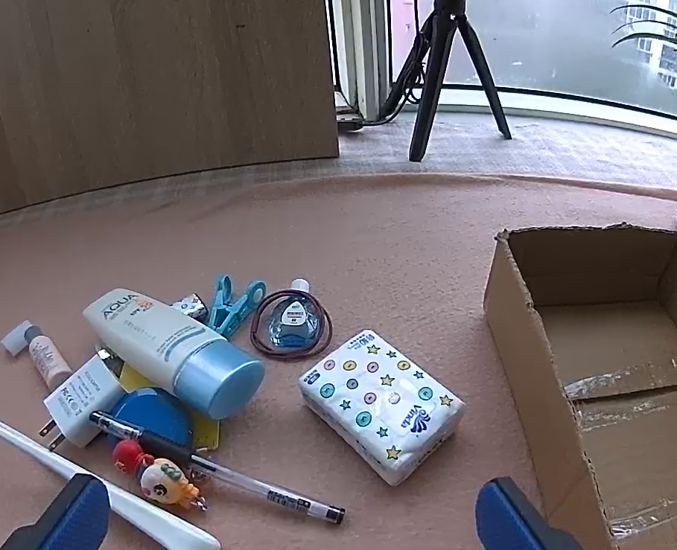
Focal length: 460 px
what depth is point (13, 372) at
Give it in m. 0.261 metres
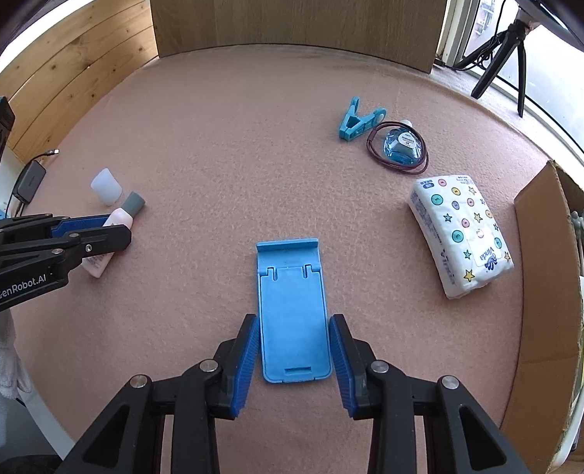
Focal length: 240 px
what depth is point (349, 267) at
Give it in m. 0.127 metres
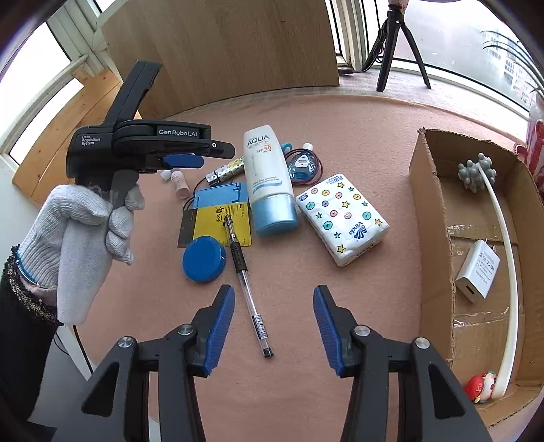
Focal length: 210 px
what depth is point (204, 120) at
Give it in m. 0.348 metres
